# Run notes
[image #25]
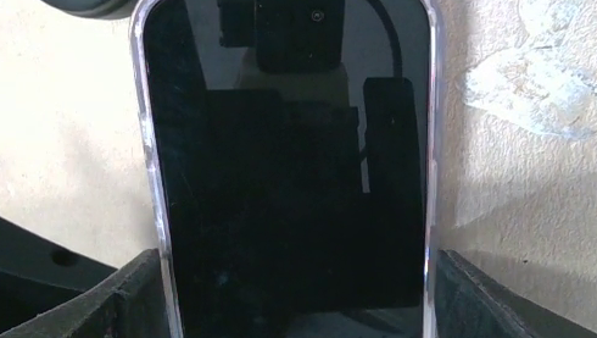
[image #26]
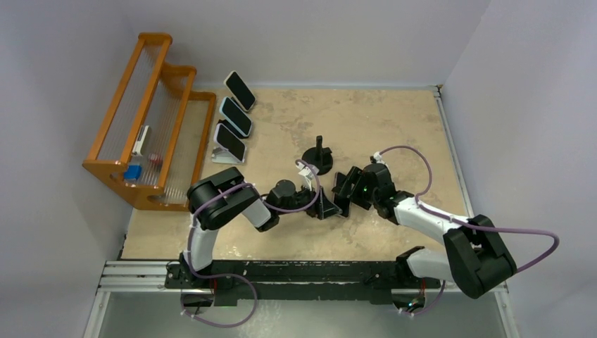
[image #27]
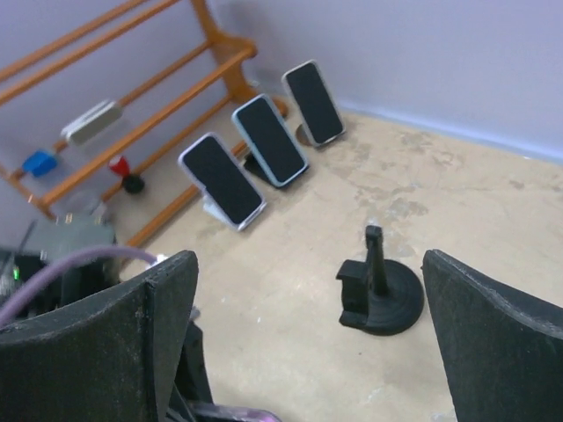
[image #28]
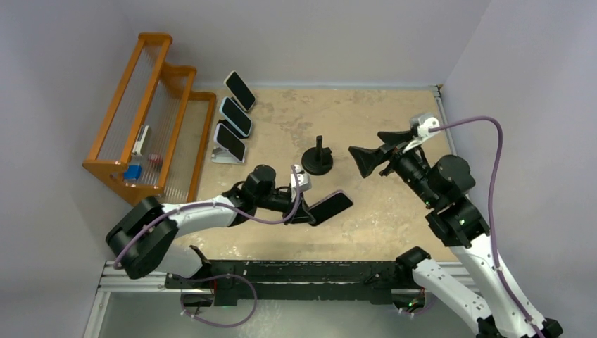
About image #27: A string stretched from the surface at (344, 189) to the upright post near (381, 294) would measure 23.2 centimetres.
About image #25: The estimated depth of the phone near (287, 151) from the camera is 13.4 centimetres.
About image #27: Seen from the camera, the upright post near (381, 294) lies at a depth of 50.0 centimetres.
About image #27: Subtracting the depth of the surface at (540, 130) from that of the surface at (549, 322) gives -53.0 centimetres.
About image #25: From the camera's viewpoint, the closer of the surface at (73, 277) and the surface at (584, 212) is the surface at (584, 212).
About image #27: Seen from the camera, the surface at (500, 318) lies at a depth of 8.4 centimetres.
